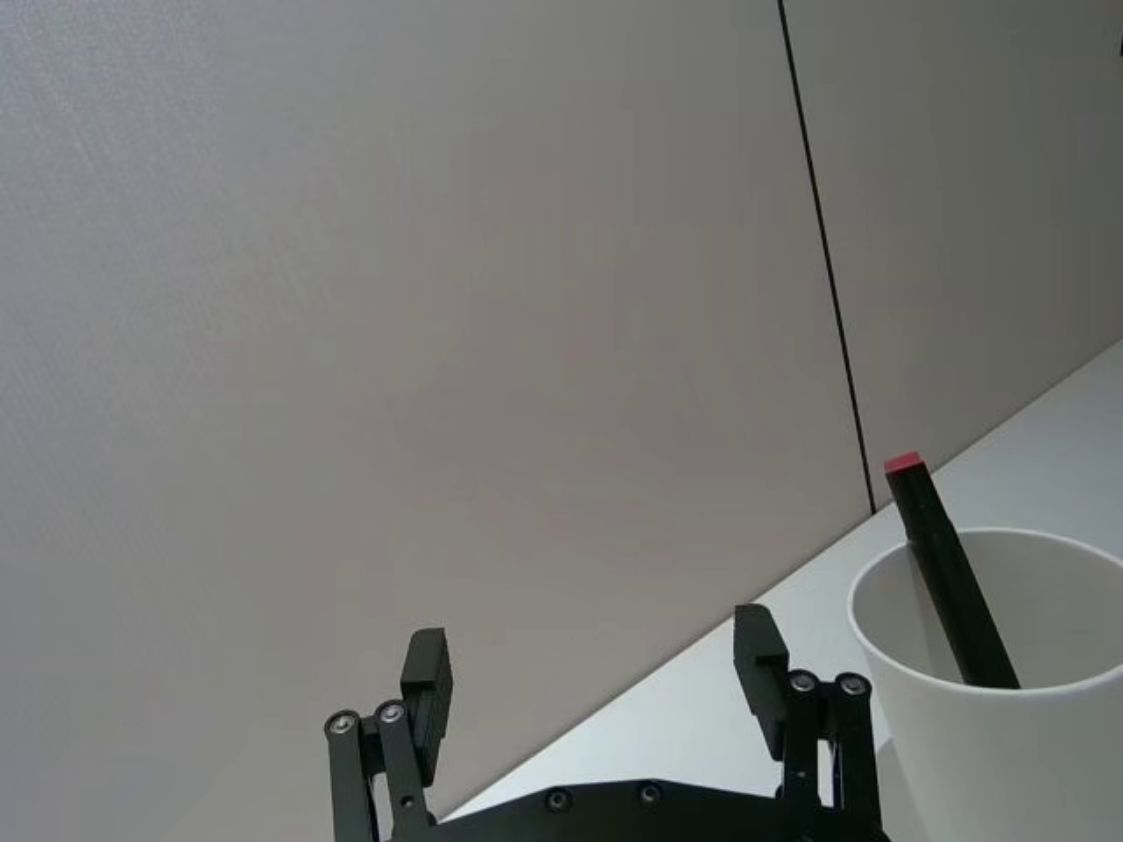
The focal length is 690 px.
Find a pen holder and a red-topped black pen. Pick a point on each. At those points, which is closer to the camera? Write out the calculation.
Pen holder: pixel (1009, 704), depth ≈ 19.6 cm
Red-topped black pen: pixel (948, 569), depth ≈ 24.9 cm
Comparison: 19.6 < 24.9
Answer: pen holder
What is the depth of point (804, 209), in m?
0.439
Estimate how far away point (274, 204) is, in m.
0.289
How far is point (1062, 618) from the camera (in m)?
0.245
